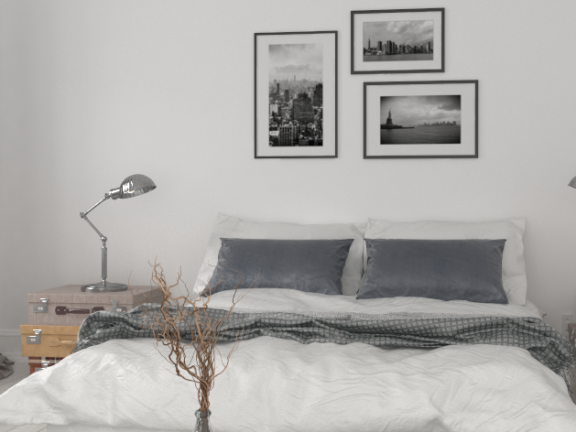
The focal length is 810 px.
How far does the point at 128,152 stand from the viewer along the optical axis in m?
5.49

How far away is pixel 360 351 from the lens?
10.2ft

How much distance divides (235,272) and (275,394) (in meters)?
1.79

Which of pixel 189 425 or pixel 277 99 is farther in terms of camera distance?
pixel 277 99

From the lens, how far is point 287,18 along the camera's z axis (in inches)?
206

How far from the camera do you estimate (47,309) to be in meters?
4.85

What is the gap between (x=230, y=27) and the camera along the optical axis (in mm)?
5312

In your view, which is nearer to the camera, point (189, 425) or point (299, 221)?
point (189, 425)

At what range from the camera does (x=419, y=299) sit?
172 inches

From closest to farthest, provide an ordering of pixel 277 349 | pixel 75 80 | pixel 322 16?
pixel 277 349, pixel 322 16, pixel 75 80

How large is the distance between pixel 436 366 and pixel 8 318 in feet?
12.2

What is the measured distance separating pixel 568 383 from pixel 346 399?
1049 millimetres

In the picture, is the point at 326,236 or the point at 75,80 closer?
the point at 326,236

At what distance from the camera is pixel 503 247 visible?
458 centimetres

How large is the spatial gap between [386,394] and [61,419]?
3.96ft

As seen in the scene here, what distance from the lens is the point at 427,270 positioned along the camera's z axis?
441 centimetres

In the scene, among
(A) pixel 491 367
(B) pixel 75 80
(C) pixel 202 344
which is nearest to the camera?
(C) pixel 202 344

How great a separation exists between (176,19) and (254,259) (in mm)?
1779

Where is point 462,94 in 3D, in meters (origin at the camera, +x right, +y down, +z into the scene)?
(1.09, -0.76, 4.99)

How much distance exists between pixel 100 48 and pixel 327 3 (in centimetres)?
155

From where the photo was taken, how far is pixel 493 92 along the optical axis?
16.2 feet

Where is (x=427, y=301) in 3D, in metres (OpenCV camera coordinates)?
(0.75, 0.46, 4.36)

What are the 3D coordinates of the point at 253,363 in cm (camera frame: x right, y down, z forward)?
(-13, 54, 302)
